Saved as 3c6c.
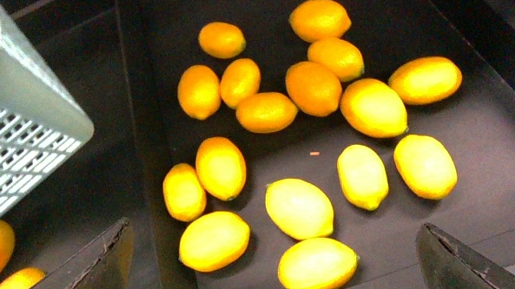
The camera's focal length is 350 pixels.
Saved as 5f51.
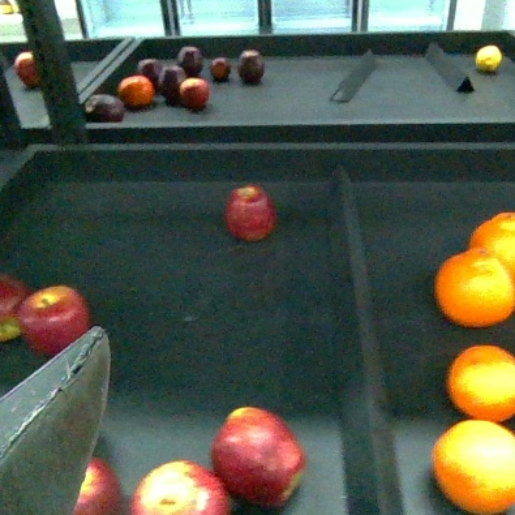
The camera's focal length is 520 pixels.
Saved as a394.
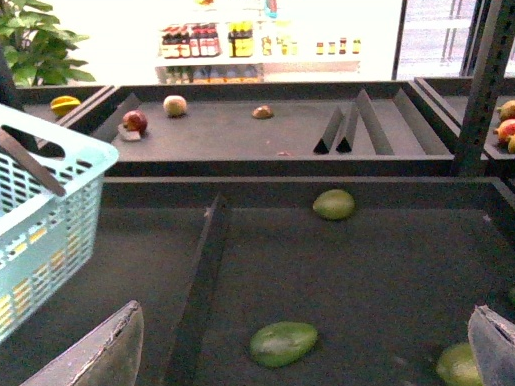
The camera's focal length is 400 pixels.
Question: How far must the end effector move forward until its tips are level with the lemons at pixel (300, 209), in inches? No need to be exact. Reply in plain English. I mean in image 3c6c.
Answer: About 9 in, forward only.

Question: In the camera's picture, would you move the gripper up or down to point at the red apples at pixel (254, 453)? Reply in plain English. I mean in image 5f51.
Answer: Shift down, then it points at the red apples at pixel (254, 453).

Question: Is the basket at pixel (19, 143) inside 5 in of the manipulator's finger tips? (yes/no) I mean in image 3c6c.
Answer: No

